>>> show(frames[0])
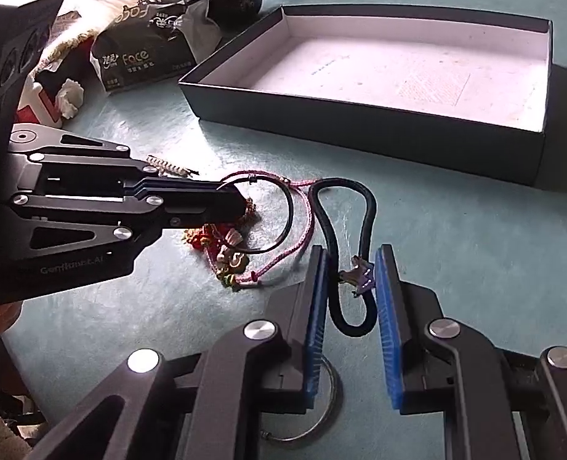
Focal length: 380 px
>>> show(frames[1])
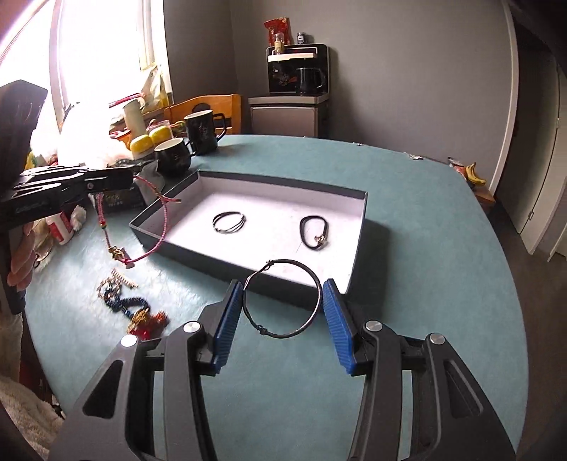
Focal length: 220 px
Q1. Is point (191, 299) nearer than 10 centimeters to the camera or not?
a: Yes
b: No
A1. b

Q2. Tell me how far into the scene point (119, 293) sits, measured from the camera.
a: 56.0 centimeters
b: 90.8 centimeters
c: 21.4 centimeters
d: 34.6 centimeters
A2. c

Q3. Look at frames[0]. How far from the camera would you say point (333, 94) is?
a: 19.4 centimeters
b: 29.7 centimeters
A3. b

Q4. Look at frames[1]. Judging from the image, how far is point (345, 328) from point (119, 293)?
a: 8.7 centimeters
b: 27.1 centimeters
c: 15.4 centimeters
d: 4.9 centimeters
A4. b

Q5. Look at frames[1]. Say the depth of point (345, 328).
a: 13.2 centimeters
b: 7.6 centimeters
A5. b

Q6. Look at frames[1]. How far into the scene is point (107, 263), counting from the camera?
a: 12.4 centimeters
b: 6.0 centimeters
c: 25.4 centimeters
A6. c

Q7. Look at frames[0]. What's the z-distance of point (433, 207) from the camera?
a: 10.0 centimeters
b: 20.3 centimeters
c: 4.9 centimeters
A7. b

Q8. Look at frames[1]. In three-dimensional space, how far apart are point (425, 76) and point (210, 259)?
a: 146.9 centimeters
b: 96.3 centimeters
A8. a

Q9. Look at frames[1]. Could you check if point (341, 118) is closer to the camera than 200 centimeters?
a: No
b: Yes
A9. b

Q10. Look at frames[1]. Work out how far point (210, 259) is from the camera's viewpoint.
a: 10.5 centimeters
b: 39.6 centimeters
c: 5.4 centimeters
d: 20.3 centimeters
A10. d

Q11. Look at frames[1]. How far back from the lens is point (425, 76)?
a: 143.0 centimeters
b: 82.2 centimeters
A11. b

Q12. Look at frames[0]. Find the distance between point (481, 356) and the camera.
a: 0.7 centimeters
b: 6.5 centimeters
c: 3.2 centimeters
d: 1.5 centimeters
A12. b

